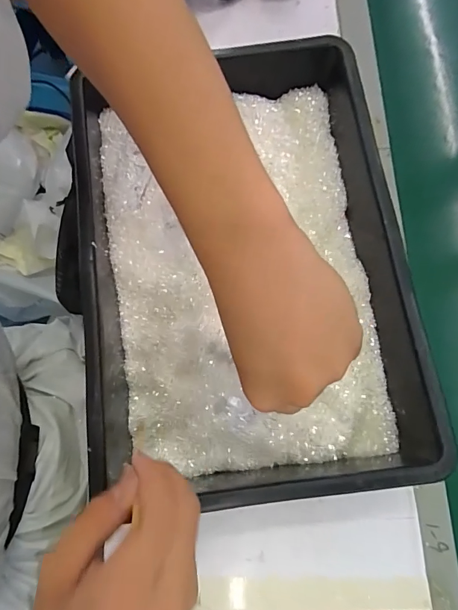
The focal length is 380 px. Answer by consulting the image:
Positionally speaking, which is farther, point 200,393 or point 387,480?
point 200,393

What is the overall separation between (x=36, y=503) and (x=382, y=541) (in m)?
0.34

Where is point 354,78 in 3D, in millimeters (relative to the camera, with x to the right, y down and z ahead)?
(114, -207, 374)

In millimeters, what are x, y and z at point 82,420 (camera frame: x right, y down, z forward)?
(-178, 142, 444)

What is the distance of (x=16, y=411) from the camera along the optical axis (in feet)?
1.15

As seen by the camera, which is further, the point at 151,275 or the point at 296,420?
the point at 151,275

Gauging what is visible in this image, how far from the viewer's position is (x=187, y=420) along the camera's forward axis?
34.8 centimetres

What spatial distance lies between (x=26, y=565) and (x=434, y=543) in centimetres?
40.2

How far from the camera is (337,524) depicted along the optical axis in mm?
349

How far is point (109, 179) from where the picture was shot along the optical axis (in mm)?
384

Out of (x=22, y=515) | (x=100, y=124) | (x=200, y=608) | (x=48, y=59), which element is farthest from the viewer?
(x=48, y=59)

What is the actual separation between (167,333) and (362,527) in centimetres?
25.7

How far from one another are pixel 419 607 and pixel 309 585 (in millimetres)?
95

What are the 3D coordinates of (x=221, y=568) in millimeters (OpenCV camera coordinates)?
(-7, 243, 331)

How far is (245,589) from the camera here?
32.7 cm

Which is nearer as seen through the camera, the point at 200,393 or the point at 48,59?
the point at 200,393

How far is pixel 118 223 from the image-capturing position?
14.60 inches

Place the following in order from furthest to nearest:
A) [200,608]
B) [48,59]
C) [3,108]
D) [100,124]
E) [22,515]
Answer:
[48,59] > [100,124] > [22,515] > [200,608] > [3,108]

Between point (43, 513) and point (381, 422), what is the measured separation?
348 mm

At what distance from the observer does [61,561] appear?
0.18 m

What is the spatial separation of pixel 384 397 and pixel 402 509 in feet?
0.35

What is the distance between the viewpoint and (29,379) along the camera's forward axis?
42.2 centimetres

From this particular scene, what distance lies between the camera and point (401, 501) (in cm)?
34.9
